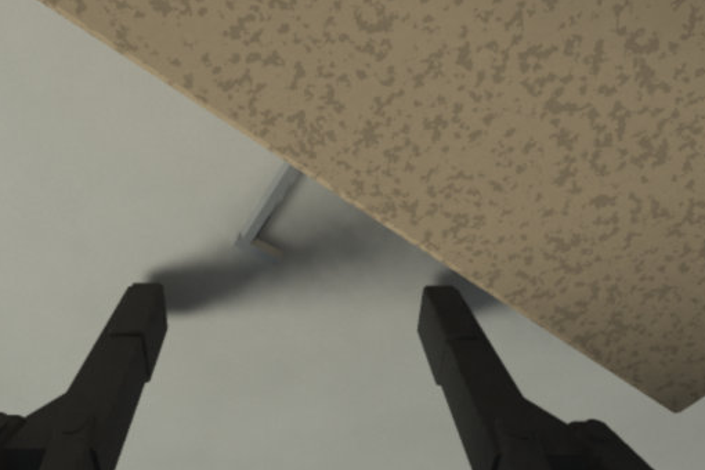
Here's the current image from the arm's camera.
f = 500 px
Robot, how far are your fingertips from the hex key?
Approx. 32 mm

how far to point (430, 441) from the fingertips
Approx. 80 mm

Along the approach axis, how far is point (437, 420) ahead of the jaws?
Approx. 6 mm

